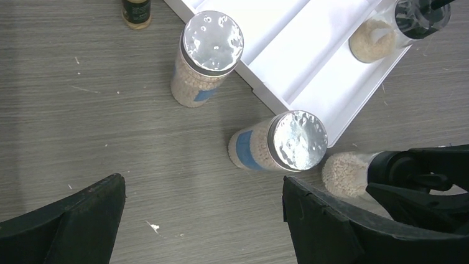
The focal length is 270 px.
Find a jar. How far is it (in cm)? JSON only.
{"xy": [212, 43], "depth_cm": 23.7}
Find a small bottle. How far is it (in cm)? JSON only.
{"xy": [139, 15], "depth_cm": 33.9}
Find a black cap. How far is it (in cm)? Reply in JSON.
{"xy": [421, 21], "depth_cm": 33.2}
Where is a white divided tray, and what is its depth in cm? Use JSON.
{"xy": [301, 71], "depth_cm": 41.7}
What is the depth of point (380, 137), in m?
0.443
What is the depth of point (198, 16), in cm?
23.6
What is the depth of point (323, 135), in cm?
25.4
